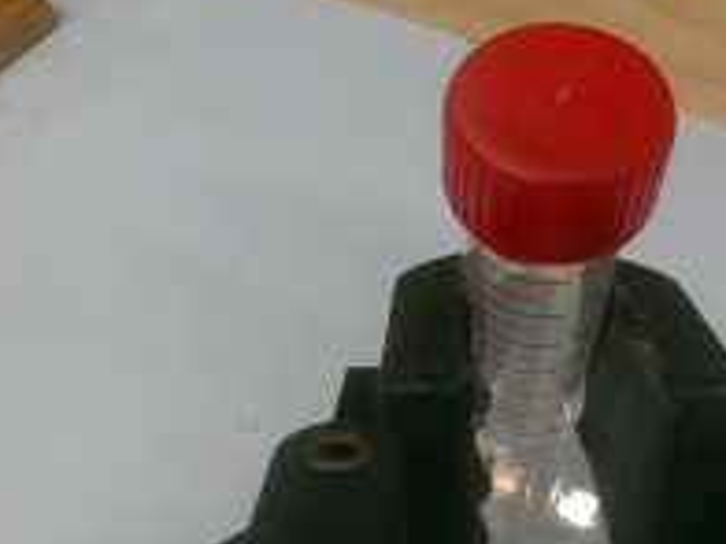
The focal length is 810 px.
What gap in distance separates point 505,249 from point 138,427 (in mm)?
160

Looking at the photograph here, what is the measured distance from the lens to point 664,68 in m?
0.28

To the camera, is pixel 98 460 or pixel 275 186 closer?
pixel 98 460

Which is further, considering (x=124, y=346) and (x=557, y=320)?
(x=124, y=346)

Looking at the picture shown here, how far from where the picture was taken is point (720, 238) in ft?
0.69

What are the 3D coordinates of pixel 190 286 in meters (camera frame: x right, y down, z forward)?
(-0.046, 0.004, 0.224)

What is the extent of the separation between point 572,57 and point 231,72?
227mm

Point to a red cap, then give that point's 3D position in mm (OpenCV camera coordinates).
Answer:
(557, 149), at (14, -8, 55)

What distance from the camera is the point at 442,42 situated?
26.9cm

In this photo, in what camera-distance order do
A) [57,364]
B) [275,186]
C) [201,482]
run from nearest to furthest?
[201,482], [57,364], [275,186]

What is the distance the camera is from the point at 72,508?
19.2cm

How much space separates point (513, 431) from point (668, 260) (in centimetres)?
13.5

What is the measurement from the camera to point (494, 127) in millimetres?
57

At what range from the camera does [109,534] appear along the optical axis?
0.19 m

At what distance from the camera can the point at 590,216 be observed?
0.06m

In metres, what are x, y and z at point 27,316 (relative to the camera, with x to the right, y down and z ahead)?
(-0.089, 0.012, 0.226)

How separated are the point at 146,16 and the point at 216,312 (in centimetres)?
13.3

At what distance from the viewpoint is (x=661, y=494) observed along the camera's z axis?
0.07m
